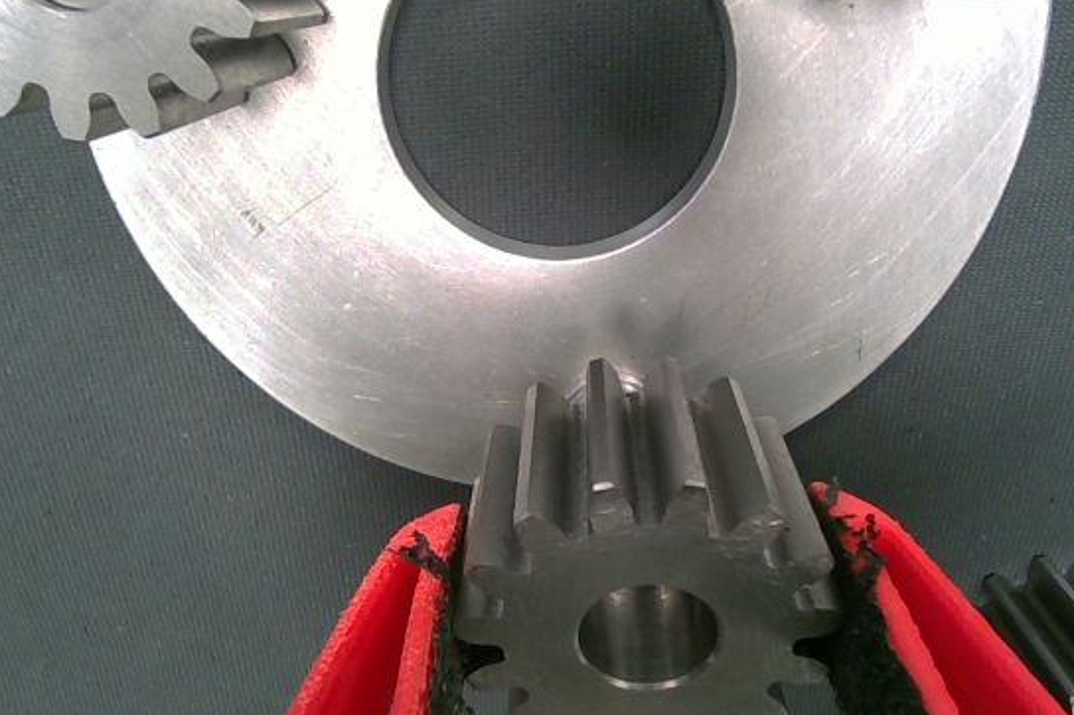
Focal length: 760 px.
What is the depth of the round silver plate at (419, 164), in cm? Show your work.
Physical size ≈ 13.4 cm
Edges: (99, 164), (1011, 164)
Apparent size = 1011 - 99 = 912 px
Depth = focal length × physical size / apparent size = 760 × 13.4 / 912 = 11.2 cm
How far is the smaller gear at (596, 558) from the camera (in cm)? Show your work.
Physical size ≈ 3.6 cm
Edges: (466, 558), (832, 558)
Apparent size = 832 - 466 = 366 px
Depth = focal length × physical size / apparent size = 760 × 3.6 / 366 = 7.5 cm
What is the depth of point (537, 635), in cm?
7.9
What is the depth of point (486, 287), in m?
0.119
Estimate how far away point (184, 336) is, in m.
0.129
